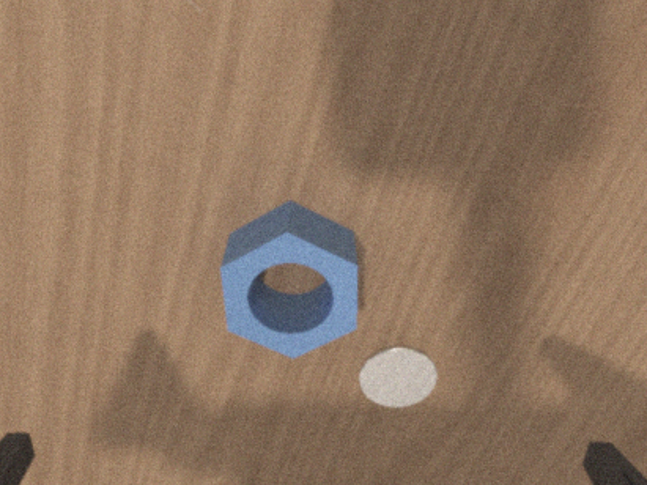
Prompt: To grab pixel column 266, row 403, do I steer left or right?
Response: left

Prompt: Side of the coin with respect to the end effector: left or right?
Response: right

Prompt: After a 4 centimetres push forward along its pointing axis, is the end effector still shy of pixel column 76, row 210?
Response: Yes.

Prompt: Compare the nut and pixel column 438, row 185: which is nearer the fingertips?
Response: nut

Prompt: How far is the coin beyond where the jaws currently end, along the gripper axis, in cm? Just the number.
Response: 5.7

